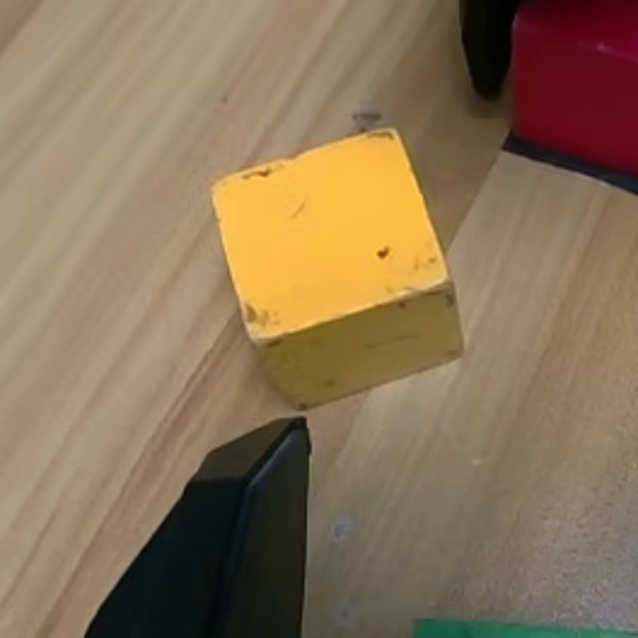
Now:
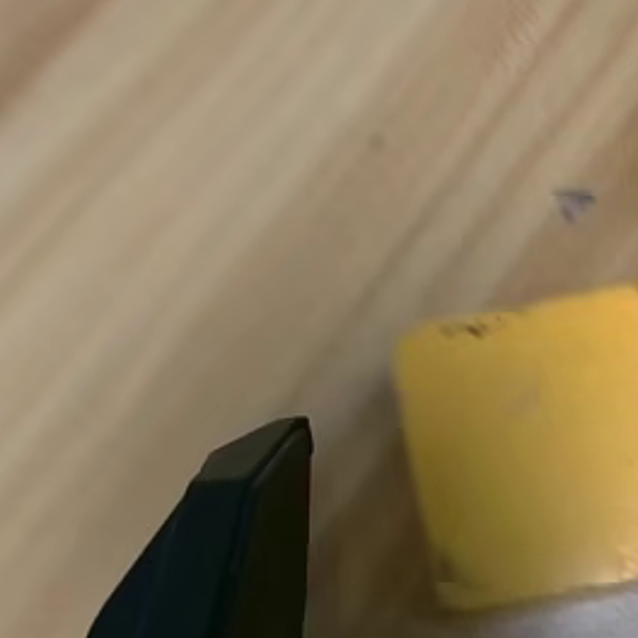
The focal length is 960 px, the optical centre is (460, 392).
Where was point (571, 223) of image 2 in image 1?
[365, 134]
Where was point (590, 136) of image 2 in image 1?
[376, 74]
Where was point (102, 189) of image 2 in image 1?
[27, 157]
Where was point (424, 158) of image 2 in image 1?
[257, 105]
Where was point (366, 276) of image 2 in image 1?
hidden
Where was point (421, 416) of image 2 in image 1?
[230, 230]
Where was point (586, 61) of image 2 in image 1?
[370, 25]
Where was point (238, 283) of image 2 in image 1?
[129, 206]
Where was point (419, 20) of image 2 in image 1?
[248, 14]
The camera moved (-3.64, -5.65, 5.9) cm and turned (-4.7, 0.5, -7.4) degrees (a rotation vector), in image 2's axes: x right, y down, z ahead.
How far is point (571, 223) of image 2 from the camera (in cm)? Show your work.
In image 1: (365, 134)
Lens distortion: small
Without the rotation = (365, 134) rotated by (4.7, -0.5, 7.4) degrees = (394, 36)
Disparity in y = 36 - 223 = -187 px
Pixels from centre = 36 - 392 = -356 px
Depth = (focal length * move down - pixels from centre * move ahead) / disparity = (960 * (-5.65) - (-356) * 5.9) / (-187) = (-5424 - (-2100.4)) / (-187) = -3323.6 / (-187) = 17.8 cm
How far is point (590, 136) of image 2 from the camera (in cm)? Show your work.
In image 1: (376, 74)
Lens distortion: small
Without the rotation = (376, 74) rotated by (4.7, -0.5, 7.4) degrees = (413, -25)
Disparity in x = 413 - 590 = -177 px
Pixels from centre = 413 - 460 = -47 px
Depth = (focal length * move right - pixels from centre * move ahead) / disparity = (960 * (-3.64) - (-47) * 5.9) / (-177) = (-3494.4 - (-277.3)) / (-177) = -3217.1 / (-177) = 18.2 cm
